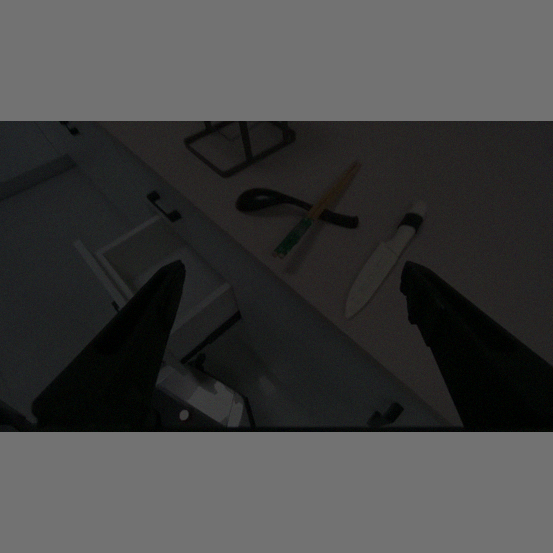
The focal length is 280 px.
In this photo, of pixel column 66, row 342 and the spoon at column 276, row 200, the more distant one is pixel column 66, row 342.
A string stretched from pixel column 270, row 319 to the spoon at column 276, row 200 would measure 252 millimetres.
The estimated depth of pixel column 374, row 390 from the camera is 383 millimetres.
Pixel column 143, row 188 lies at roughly 659 millimetres from the camera.
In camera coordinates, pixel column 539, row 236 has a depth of 353 millimetres.
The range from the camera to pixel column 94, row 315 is 1171 millimetres.
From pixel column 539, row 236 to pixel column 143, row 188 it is 732 millimetres.
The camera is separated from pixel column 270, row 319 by 538 millimetres.
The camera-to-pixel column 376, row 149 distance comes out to 449 millimetres.
